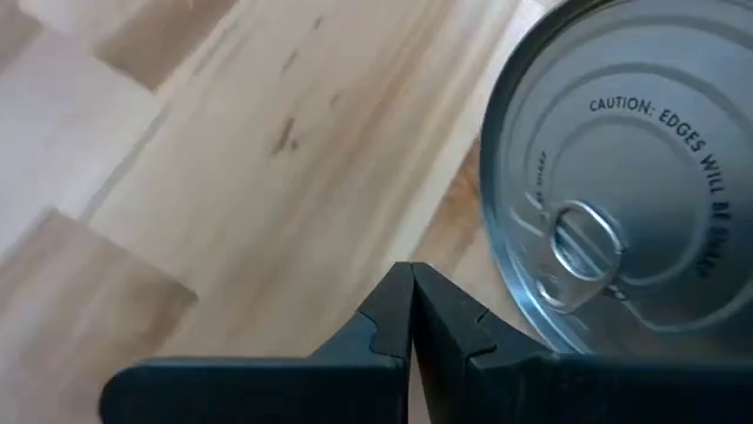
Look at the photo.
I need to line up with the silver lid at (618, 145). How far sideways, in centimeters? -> Right: 4.6 cm.
